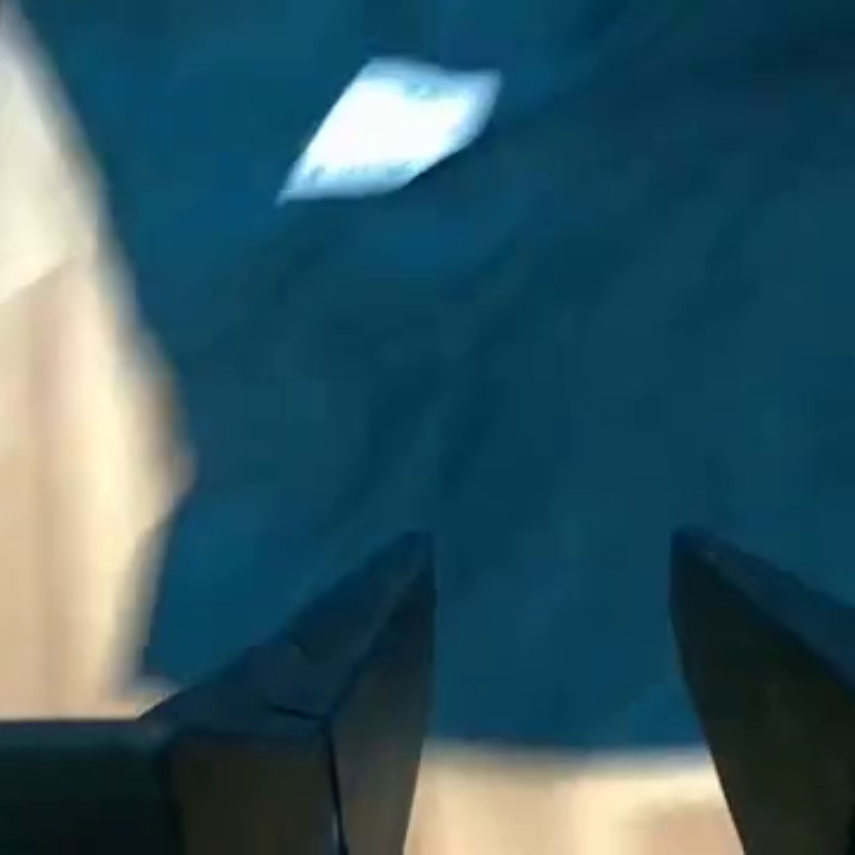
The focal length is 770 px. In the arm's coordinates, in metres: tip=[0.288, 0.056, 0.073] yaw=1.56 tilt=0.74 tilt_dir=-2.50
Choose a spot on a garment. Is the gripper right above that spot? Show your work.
Garment: pixel (796, 298)
Spot straight below the gripper: (698, 574)
Error right in the image ≈ 0.025 m
Error up in the image ≈ 0.061 m
Image right, in the arm's axes = (cos(yaw), sin(yaw)) = (cos(1.56), sin(1.56)) = (0.011, 1.000)
Image up, in the arm's axes = (-sin(yaw), cos(yaw)) = (-1.000, 0.011)
Move = error right × image right + error up × image up = 0.025 × (0.011, 1.000) + 0.061 × (-1.000, 0.011) = (-0.061, 0.026) m
Target = tip + move = (0.288, 0.056) + (-0.061, 0.026) = (0.227, 0.082) m
Length of the move = √((-0.061)² + 0.026²) = 0.066 m
Lined up (within 0.02 m)? 0.066 ≥ 0.02, so no
